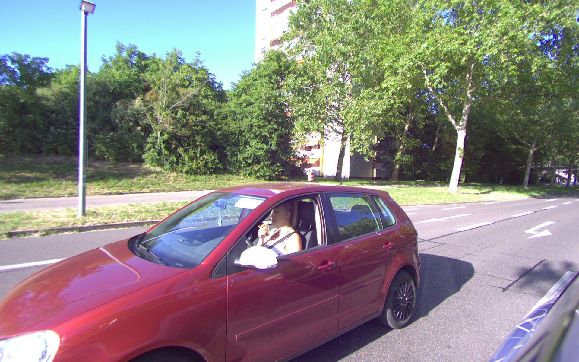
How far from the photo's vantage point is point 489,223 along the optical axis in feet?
33.5

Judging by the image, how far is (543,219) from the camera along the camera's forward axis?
11.4 m

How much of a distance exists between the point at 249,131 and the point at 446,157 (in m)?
33.5

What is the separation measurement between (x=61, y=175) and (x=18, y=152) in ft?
11.4

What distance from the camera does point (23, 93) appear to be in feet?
53.9

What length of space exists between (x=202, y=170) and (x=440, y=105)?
21.8 meters

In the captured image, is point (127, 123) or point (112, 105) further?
point (112, 105)

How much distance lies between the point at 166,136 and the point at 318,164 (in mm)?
34290

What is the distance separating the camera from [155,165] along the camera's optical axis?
1918cm

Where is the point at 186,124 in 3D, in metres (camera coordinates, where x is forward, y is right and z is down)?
(20.54, -6.78, -3.52)

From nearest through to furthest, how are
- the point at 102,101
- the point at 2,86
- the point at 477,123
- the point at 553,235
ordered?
the point at 553,235
the point at 2,86
the point at 102,101
the point at 477,123

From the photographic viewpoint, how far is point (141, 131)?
19.7 meters

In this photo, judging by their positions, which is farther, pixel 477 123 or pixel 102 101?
pixel 477 123

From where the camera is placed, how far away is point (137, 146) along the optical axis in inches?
760

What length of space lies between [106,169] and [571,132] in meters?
51.4

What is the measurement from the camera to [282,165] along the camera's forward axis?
970 inches

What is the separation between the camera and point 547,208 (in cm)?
1595

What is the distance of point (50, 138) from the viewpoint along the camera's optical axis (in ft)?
56.7

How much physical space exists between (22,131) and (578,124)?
5498 centimetres

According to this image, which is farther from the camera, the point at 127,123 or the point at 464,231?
the point at 127,123

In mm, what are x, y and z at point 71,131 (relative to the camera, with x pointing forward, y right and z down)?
(18112, -12983, -2709)

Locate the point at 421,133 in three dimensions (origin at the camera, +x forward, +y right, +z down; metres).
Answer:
(40.82, 18.57, -5.83)

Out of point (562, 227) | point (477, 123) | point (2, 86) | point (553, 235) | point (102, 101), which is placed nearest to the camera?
point (553, 235)
